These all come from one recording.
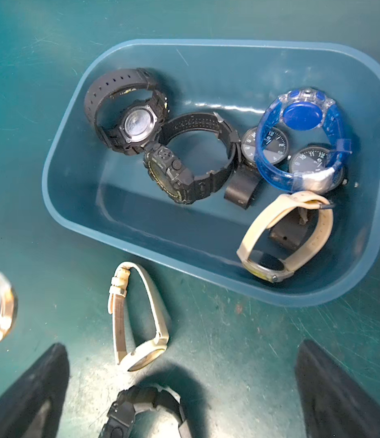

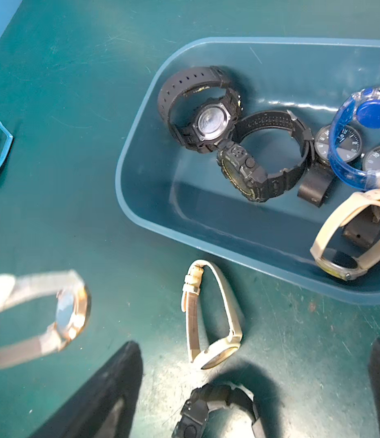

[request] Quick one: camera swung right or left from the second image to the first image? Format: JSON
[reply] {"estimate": "right"}
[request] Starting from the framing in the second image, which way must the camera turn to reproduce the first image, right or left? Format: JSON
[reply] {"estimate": "right"}
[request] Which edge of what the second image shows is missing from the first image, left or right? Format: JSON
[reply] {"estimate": "left"}
